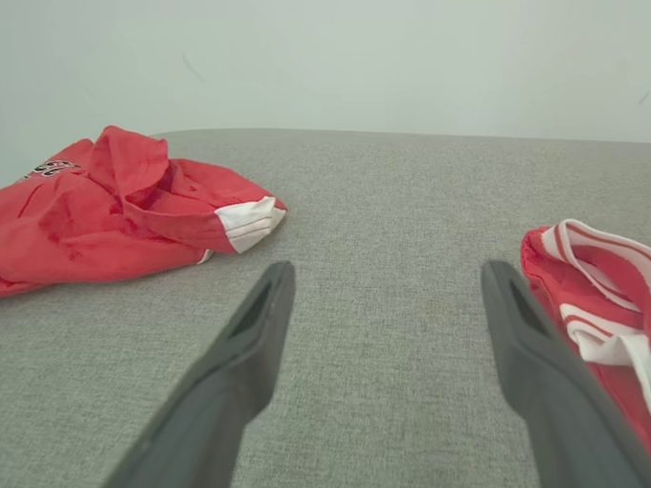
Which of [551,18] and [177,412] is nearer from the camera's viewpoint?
[177,412]

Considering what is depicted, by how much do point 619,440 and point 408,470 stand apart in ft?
0.414

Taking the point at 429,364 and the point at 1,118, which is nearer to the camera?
the point at 429,364

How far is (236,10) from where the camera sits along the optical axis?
1.942 feet

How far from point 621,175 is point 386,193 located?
18.4cm

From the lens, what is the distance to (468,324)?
21.9 centimetres

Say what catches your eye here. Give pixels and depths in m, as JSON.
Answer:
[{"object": "crumpled garment", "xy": [47, 221], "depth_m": 0.283}]

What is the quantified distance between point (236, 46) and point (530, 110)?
384 millimetres

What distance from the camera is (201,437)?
68mm

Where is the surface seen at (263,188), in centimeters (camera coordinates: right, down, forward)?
(-4.5, -4.1, 35.5)

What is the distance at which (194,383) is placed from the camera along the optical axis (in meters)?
0.077

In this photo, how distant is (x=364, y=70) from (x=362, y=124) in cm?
7.0

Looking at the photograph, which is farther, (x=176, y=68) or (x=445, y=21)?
(x=176, y=68)

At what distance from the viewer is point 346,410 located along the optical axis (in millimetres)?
193

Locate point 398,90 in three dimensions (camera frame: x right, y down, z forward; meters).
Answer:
(0.095, -0.198, 0.598)

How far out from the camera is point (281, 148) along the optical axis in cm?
42.3

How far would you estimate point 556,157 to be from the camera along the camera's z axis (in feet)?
1.217

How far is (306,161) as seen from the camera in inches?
15.47
